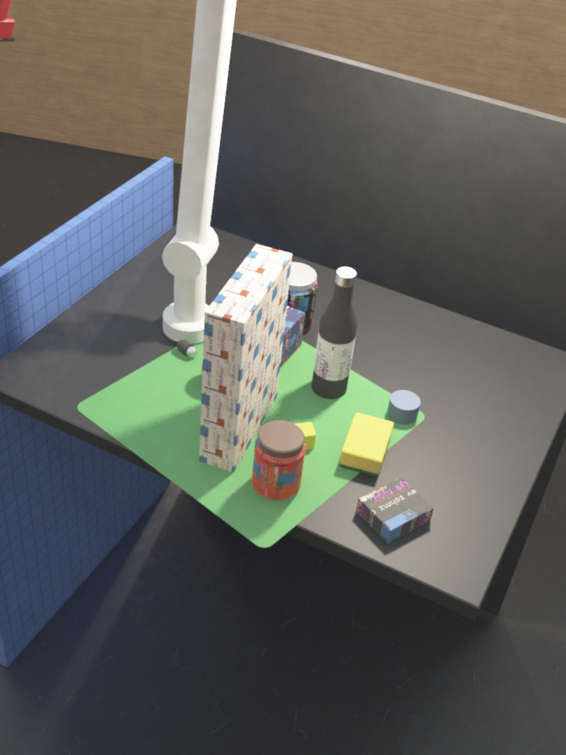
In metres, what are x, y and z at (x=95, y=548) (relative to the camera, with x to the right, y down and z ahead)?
(-0.450, 0.409, 2.233)

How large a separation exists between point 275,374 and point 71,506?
0.783 m

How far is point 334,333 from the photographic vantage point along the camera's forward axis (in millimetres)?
1458

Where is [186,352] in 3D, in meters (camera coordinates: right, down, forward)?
(-0.165, -0.043, 1.589)

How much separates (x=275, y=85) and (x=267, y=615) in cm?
120.3

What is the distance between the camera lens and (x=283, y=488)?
4.390 feet

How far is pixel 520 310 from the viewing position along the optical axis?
5.806 ft

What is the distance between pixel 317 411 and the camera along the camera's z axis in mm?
1518

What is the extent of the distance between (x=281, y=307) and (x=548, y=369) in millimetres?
551

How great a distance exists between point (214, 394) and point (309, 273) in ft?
1.318

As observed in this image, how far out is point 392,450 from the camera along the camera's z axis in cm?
146.1

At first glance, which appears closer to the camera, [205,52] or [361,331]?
[205,52]

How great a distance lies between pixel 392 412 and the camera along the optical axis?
4.943ft

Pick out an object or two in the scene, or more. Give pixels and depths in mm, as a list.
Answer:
- jar (278,460): 1305 mm
- plug (186,349): 1586 mm

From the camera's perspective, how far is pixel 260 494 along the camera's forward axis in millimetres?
1356

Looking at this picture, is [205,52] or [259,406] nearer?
[205,52]

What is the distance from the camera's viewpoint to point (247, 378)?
1.317 m

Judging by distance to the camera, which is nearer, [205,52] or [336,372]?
[205,52]
